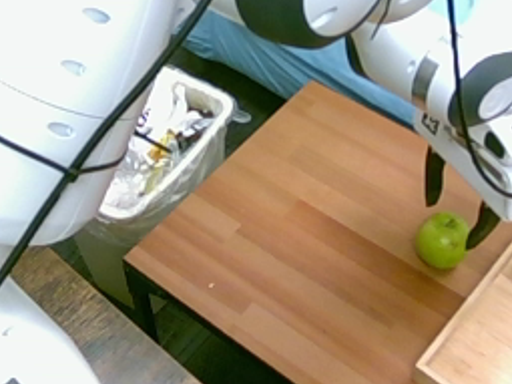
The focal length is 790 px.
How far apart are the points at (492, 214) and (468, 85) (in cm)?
23.9
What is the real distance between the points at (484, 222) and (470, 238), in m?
0.041
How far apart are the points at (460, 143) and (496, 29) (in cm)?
19.9
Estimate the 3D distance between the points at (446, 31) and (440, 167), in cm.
26.7
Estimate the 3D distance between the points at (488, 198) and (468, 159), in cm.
5.2
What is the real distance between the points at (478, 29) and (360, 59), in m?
0.127
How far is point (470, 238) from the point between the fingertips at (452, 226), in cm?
5.2
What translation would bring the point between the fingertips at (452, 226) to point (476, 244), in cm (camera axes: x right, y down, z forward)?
1.8, 1.7, -4.6
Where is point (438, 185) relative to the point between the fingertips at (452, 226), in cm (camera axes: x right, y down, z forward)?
-1.7, -5.2, 0.5
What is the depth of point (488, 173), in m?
0.915
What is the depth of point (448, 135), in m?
0.975
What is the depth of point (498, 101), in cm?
80.3
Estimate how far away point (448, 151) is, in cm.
98.1
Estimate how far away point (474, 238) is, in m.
0.978
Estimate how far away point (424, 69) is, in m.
0.798
